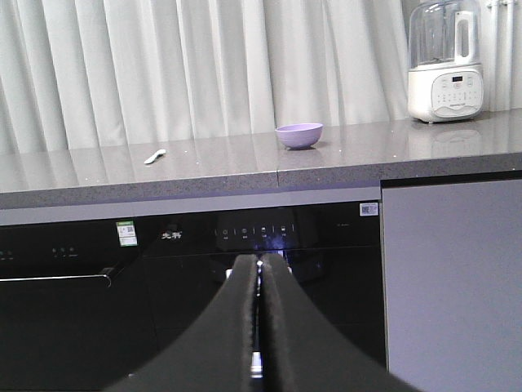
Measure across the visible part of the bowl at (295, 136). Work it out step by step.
Physical size ≈ 11.5 cm
Edges: (278, 138), (320, 134)
Size in pixels = √((320 - 278)² + (138 - 134)²) = 42 px
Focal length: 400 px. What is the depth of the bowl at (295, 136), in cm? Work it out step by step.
Depth = focal length × physical size / size in pixels = 400 × 11.5 / 42 = 109.5 cm
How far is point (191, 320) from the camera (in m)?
1.055
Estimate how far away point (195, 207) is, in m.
0.966
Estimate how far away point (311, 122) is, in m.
1.500
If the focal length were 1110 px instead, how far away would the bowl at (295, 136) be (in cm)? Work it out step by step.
Depth = focal length × physical size / size in pixels = 1110 × 11.5 / 42 = 303.9 cm
